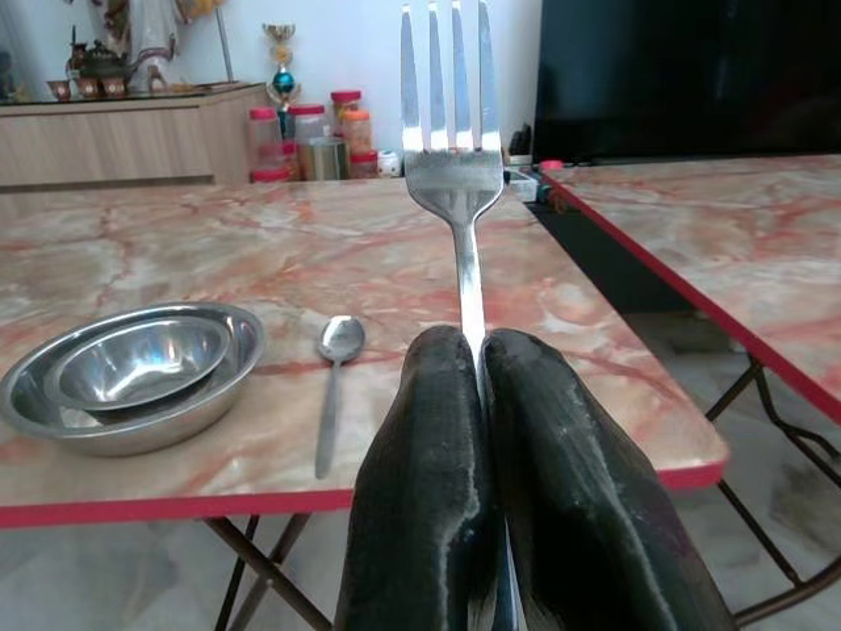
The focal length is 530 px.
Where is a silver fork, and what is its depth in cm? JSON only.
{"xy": [456, 184], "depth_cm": 13.0}
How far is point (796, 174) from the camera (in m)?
1.007
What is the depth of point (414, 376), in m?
0.078
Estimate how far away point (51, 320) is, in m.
0.545
